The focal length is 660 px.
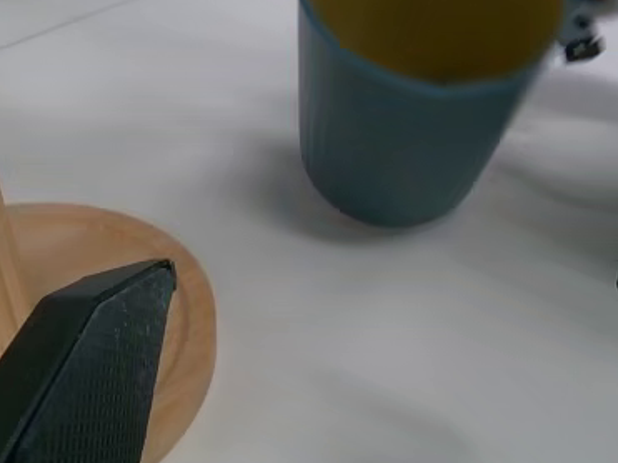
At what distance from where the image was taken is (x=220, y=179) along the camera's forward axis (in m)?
0.283

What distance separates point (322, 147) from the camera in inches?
9.78

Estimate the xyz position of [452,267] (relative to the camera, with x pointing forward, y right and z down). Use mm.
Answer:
(247, 54, 14)

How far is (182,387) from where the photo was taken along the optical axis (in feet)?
0.614

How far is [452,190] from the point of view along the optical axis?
24.9cm

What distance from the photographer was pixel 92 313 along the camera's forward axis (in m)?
0.075

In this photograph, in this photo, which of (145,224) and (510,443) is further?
(145,224)

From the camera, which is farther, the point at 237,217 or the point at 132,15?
the point at 132,15

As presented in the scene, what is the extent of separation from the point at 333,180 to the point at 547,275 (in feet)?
0.293

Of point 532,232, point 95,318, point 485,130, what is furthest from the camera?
point 532,232

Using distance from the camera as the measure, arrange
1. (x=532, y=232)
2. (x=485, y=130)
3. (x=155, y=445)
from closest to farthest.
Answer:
(x=155, y=445), (x=485, y=130), (x=532, y=232)

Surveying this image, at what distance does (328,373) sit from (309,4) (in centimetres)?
12.4

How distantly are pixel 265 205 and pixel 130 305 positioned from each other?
186 millimetres

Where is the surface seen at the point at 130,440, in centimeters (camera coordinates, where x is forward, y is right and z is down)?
(8.3, -2.2, 2.6)

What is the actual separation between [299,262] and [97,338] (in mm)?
171

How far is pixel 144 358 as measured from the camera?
0.089 metres

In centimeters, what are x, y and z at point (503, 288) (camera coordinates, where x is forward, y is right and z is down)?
(23.9, 7.2, 2.1)

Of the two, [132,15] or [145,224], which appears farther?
[132,15]

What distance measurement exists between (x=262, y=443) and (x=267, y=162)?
145 millimetres

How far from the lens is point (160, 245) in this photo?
0.227 meters

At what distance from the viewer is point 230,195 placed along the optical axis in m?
0.274

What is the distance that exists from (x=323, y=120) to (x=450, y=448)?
0.390ft

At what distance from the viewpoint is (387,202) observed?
249 millimetres
